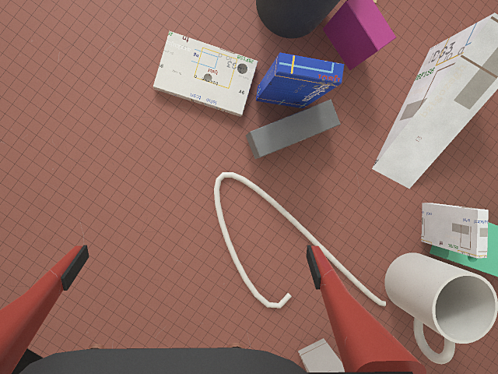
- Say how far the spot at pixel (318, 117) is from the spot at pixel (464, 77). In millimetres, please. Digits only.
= 152
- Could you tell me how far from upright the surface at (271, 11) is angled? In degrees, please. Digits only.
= 2
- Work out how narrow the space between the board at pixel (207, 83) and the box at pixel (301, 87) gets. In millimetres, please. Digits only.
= 8
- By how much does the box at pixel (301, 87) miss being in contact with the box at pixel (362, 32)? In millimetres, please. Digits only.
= 61
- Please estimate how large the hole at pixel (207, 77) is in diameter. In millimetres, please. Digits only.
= 9
